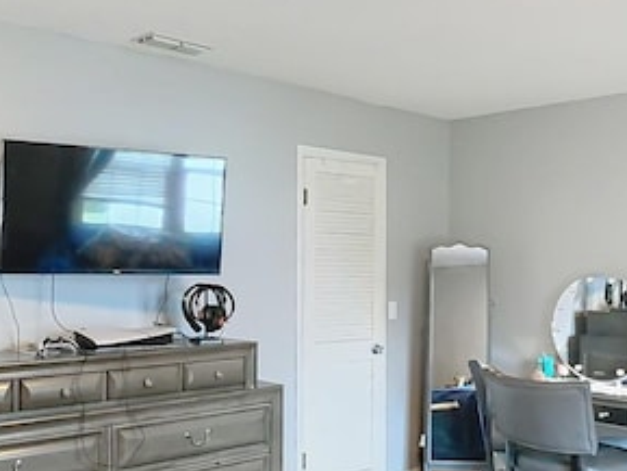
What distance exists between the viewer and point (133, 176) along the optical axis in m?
3.49

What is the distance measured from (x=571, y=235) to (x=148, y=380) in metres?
2.70

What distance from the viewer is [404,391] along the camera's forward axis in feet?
16.5

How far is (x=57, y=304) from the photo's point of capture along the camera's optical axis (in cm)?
347

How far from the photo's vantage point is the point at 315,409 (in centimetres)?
446

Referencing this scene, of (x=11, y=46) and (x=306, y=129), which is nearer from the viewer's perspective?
(x=11, y=46)

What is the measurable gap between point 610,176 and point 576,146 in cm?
30

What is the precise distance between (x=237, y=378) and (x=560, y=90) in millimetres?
2417

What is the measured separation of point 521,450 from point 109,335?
2039 mm

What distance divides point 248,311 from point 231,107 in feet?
3.45

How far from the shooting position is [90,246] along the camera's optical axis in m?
3.35

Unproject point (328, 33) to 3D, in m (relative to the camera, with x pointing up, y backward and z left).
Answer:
(0.85, -3.41, -0.07)

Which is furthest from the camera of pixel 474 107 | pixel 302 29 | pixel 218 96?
pixel 474 107

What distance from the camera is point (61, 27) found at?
3425 millimetres

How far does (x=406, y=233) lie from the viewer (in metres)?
5.06

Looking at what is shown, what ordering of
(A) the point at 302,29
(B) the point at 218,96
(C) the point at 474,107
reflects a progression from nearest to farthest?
(A) the point at 302,29 → (B) the point at 218,96 → (C) the point at 474,107

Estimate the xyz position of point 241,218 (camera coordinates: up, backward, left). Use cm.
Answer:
(8, -415, 36)

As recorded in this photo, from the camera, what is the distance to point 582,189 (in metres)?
4.59

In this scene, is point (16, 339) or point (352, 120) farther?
point (352, 120)

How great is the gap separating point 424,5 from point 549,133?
2048 mm

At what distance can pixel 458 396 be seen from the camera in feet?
15.8

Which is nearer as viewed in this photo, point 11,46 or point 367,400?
point 11,46

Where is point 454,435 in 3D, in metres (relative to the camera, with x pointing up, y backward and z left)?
(-1.25, -4.82, -0.88)
